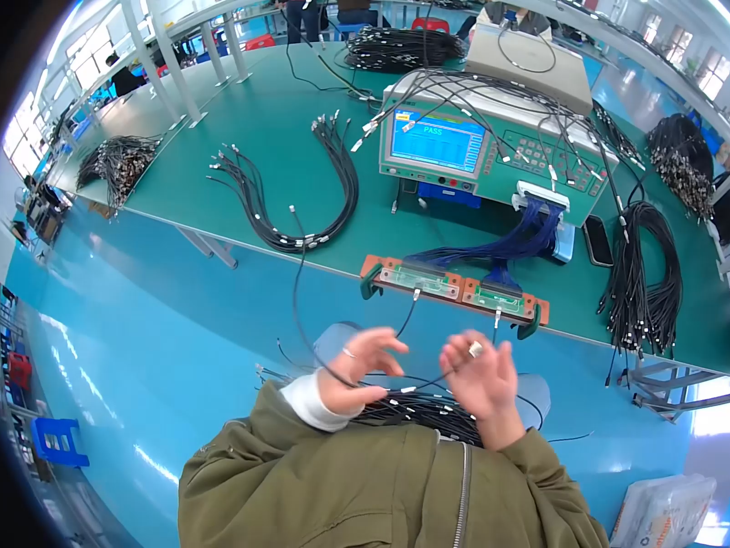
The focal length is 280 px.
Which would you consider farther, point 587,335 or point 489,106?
point 587,335

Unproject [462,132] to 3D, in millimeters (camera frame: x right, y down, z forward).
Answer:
(153, -238, 401)

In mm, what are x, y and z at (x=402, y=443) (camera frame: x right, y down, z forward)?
(34, 182, 259)

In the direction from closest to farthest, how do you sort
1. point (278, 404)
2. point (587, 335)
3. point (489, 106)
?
point (278, 404) < point (489, 106) < point (587, 335)

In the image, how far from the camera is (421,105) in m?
0.380

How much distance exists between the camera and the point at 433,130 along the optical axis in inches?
16.55

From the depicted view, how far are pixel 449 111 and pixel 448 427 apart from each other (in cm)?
55.6

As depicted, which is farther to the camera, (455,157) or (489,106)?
(455,157)

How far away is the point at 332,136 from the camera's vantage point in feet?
2.301

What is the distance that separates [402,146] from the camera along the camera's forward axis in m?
0.461

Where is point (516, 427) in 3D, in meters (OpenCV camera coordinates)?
(0.198, 0.211, 0.296)

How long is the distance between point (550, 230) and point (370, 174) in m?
0.410

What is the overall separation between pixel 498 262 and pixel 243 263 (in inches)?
49.15

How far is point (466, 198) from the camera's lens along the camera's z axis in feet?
1.851

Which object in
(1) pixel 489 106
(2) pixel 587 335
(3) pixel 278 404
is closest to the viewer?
(3) pixel 278 404

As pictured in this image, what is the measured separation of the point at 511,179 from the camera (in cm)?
42.4

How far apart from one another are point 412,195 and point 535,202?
0.269 meters

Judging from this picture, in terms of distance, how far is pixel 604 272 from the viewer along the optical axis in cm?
46.8

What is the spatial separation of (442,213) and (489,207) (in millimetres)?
111

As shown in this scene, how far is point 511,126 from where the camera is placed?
359 millimetres

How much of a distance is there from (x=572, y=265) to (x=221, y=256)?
1.474 m

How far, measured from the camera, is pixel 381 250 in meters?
0.531
